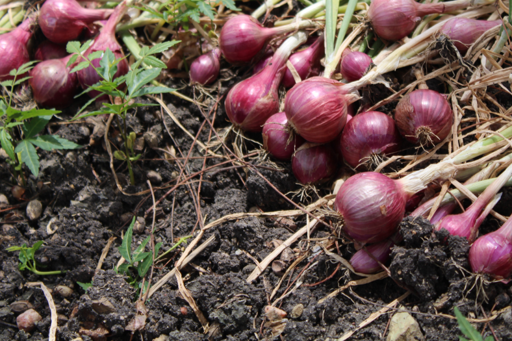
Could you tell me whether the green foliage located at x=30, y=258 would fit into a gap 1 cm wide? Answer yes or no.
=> no
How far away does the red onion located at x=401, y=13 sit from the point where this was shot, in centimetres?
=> about 48.9 cm
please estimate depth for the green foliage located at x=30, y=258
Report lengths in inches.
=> about 18.2 in
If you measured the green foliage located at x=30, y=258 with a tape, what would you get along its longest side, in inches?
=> about 1.9 in
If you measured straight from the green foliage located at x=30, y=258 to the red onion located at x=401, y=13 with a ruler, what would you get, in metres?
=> about 0.419 m
